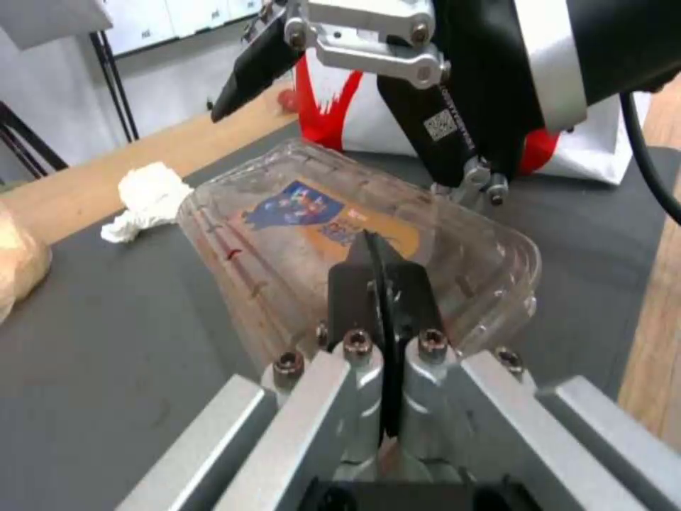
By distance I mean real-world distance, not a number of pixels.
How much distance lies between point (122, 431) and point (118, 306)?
0.089 meters

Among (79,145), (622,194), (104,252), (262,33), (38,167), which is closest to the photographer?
(262,33)

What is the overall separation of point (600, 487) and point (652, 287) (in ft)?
0.494

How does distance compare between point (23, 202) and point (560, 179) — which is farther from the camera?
point (23, 202)

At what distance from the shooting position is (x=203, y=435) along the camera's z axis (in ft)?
0.227

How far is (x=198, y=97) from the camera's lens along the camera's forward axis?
2762 mm

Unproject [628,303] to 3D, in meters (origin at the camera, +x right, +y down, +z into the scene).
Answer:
(0.134, 0.016, 0.158)

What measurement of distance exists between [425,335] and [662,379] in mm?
109

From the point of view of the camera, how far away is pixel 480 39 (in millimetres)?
115

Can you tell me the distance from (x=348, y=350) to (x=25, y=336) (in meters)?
0.237

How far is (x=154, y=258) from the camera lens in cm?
25.8

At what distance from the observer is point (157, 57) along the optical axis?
250.7 centimetres

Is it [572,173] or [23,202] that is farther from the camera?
[23,202]

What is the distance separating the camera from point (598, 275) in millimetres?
173

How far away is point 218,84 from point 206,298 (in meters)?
2.985

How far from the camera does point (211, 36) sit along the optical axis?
273.0 centimetres

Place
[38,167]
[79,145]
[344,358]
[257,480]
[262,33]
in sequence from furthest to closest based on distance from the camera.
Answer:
[79,145], [38,167], [262,33], [344,358], [257,480]

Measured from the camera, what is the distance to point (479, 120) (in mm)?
137

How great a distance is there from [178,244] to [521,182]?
0.260 m

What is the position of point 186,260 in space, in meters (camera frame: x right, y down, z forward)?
(-0.110, 0.002, 0.248)

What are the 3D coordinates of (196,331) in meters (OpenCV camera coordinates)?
(-0.079, 0.031, 0.191)

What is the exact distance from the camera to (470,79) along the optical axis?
0.128m

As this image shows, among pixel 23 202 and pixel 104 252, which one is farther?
pixel 23 202
